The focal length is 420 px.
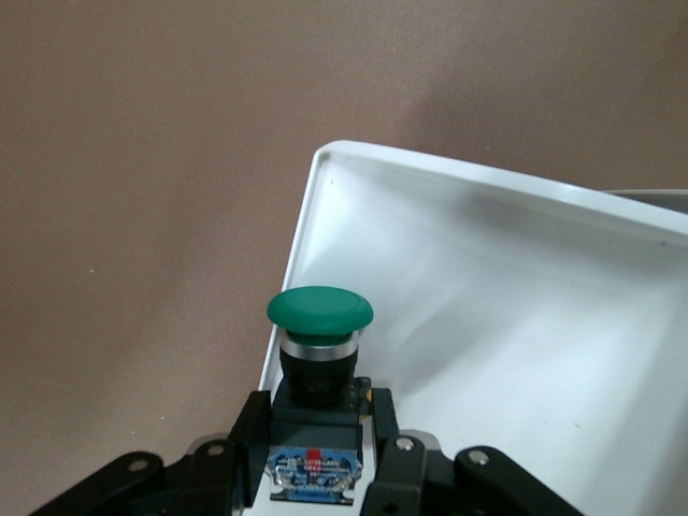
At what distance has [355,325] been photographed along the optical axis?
14.8cm

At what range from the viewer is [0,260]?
268mm

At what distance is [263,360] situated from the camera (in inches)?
10.52

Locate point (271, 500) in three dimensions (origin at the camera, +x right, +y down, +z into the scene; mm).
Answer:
(-28, 90, 154)

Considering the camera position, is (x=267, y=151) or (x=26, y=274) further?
(x=26, y=274)

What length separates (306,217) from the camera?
0.603 feet

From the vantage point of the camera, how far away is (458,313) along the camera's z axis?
0.187 m

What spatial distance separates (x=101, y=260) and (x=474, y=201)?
0.230m

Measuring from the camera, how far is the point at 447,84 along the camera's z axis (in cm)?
23.0

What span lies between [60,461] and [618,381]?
35.5 cm

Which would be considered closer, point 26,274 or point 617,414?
point 617,414

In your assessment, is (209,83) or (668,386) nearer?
(668,386)

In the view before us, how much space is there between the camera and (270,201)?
0.250 m

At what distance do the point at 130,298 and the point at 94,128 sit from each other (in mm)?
107

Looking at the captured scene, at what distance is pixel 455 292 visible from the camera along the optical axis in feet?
0.609

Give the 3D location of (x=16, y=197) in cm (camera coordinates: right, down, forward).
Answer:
(-20.8, -3.9, 25.9)

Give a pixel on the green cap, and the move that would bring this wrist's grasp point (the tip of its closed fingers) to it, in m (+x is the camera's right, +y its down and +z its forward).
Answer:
(318,310), offset (0.001, -0.042, -0.015)

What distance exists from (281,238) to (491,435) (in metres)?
0.156
